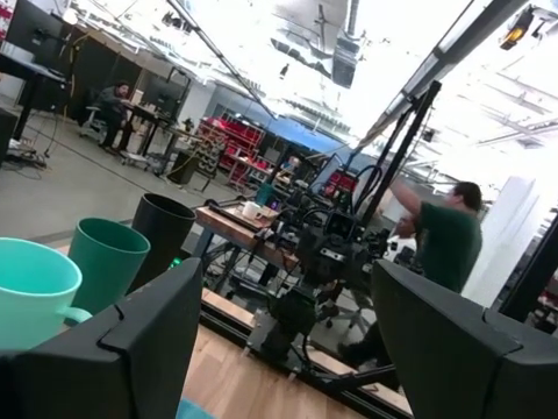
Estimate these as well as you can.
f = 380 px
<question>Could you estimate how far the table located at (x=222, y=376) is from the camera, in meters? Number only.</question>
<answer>0.68</answer>
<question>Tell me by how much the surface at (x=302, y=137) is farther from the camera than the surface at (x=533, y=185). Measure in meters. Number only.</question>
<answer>0.92</answer>
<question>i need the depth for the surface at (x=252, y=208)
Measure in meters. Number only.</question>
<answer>2.35</answer>
